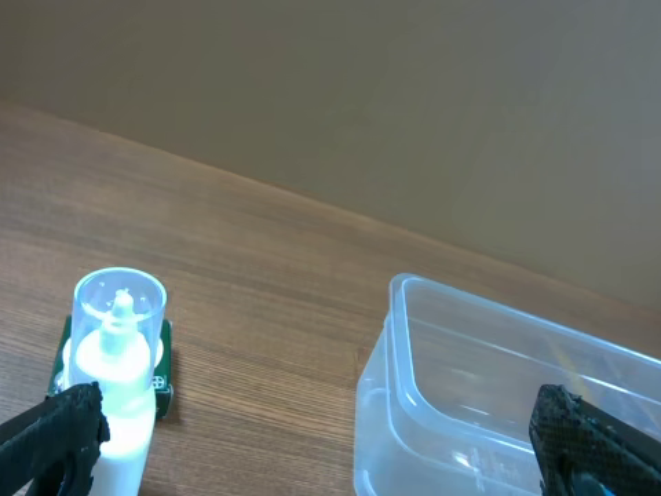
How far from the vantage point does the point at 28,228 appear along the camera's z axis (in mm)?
373

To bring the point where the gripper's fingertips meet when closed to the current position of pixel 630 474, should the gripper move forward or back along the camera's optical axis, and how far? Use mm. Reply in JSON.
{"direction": "back", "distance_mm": 28}

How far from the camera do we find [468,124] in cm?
56.6

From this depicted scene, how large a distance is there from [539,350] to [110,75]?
559mm

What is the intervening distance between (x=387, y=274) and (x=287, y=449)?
0.884 feet

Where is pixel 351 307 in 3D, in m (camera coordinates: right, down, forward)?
(0.020, 0.058, 0.435)

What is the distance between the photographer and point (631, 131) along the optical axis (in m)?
0.565

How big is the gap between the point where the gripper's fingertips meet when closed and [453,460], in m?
0.165

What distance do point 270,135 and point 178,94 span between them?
125mm

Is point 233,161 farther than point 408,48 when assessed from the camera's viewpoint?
Yes

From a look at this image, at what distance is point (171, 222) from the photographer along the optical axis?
0.454 meters

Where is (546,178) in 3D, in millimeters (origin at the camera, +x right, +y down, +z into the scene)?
(286, -93, 600)

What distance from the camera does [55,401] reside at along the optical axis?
8.0cm

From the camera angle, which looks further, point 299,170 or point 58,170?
point 299,170

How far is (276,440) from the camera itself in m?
0.282

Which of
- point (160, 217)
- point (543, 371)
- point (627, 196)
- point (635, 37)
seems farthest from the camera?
point (627, 196)

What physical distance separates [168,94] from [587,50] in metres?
0.503

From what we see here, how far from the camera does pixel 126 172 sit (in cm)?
51.0

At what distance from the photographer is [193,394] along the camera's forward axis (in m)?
0.289

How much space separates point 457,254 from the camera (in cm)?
63.1

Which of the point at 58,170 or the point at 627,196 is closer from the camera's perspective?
the point at 58,170

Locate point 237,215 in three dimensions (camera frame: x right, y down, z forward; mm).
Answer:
(-107, -37, 512)

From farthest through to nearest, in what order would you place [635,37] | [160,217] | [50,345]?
[635,37], [160,217], [50,345]

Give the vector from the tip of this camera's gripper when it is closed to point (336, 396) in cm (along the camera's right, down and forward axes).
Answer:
(0.8, 7.6, 23.6)

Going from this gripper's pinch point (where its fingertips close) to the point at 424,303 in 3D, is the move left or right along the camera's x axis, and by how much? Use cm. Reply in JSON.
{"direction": "right", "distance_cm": 7.1}

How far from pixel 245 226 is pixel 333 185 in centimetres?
16.3

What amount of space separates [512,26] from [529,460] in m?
0.471
